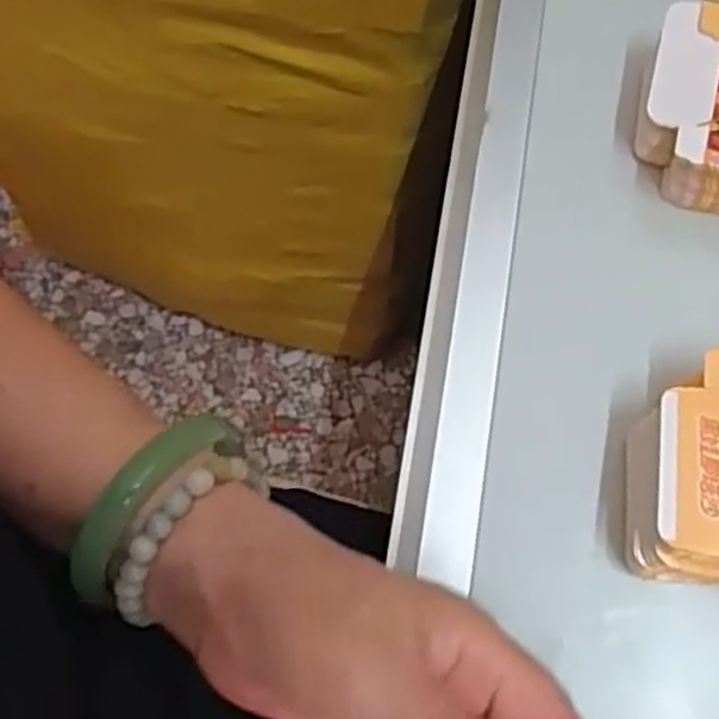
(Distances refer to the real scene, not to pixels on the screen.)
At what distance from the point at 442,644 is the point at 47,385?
0.547 ft

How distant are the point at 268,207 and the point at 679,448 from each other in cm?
58.3

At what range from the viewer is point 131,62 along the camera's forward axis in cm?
72.4

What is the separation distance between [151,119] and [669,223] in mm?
498

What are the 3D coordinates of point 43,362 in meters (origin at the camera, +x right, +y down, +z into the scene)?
(-0.114, -0.001, 0.336)

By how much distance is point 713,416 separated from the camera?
1.103 ft

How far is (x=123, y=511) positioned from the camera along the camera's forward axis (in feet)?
1.041

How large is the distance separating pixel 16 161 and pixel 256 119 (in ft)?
1.149

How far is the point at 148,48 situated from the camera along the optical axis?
2.301 feet

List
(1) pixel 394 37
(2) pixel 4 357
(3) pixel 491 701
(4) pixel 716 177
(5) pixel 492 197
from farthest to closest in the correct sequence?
(1) pixel 394 37
(5) pixel 492 197
(4) pixel 716 177
(2) pixel 4 357
(3) pixel 491 701

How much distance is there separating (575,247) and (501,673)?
270 millimetres

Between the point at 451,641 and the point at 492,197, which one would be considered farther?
the point at 492,197

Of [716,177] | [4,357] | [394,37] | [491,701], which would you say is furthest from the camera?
[394,37]

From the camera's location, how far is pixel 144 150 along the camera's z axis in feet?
2.741

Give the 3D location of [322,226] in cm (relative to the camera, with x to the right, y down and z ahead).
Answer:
(-3.5, -13.0, 84.8)

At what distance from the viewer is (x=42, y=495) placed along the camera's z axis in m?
0.327

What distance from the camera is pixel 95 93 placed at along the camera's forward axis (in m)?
0.782

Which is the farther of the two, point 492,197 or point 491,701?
point 492,197

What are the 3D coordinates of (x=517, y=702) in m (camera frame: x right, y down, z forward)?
(0.051, 0.107, 0.287)

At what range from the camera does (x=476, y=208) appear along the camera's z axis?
0.456 meters

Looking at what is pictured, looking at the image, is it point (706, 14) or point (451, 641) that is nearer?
point (451, 641)

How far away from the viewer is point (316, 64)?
0.658 meters

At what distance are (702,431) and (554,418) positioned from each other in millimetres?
159
